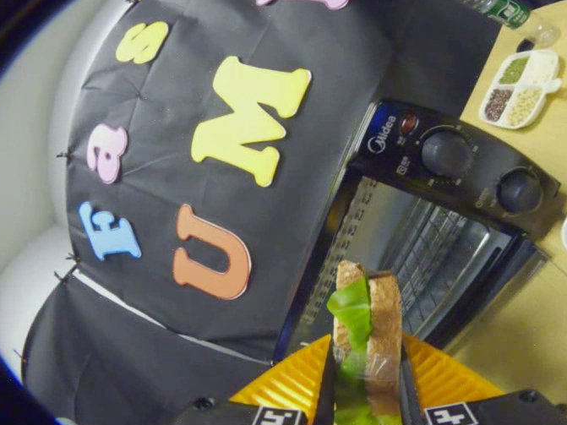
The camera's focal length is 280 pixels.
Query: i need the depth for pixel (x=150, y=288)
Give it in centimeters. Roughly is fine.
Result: That's 91 centimeters.
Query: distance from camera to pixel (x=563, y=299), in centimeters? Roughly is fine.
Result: It's roughly 11 centimeters from the lens.
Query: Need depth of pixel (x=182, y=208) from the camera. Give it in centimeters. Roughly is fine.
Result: Pixel (x=182, y=208) sits about 85 centimeters away.
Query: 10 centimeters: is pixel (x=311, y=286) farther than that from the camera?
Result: yep
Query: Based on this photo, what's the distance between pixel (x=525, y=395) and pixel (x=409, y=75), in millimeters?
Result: Approximately 700 millimeters.
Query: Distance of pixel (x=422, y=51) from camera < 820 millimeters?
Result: yep
